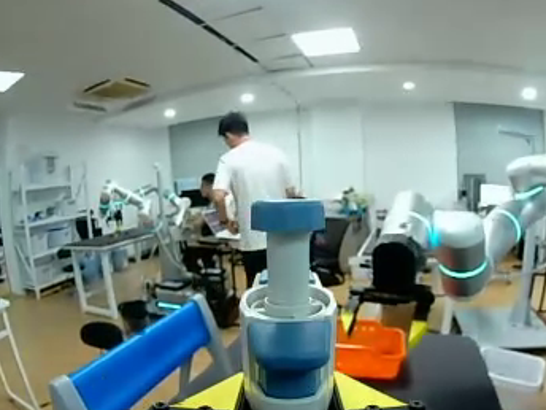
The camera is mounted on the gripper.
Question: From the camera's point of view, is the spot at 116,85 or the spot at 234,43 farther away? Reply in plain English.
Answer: The more distant is the spot at 116,85.

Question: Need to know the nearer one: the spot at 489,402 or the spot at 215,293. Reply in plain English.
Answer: the spot at 489,402

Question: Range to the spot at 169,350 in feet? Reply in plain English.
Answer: Estimated at 1.3 feet.

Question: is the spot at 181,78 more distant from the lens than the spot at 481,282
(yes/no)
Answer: yes

